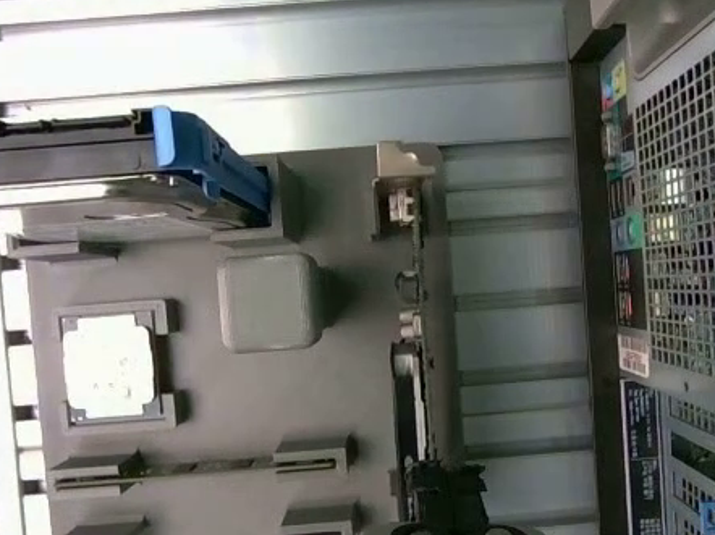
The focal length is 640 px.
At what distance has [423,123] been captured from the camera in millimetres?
333

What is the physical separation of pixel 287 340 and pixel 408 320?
82 millimetres

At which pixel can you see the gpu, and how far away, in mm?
[410, 391], 251 mm

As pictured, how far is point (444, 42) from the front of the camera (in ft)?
1.092

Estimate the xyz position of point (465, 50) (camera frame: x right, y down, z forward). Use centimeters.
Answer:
(5.6, -11.2, 33.2)

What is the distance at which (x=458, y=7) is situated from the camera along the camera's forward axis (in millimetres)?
332

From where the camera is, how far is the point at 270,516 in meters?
0.327

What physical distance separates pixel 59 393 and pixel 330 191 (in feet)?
0.568

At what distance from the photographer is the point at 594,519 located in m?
0.319

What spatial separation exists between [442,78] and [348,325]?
137 millimetres

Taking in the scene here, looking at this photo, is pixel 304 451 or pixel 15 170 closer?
pixel 15 170

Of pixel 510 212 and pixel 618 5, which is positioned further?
pixel 510 212

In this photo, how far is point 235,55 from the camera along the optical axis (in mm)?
343

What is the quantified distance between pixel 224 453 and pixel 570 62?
0.871ft

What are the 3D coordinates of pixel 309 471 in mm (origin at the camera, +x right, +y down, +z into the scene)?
(-23, 99, 307)

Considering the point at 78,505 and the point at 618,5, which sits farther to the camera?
the point at 78,505

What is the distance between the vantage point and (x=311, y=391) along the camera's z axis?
12.99 inches

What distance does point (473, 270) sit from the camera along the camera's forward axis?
330 millimetres
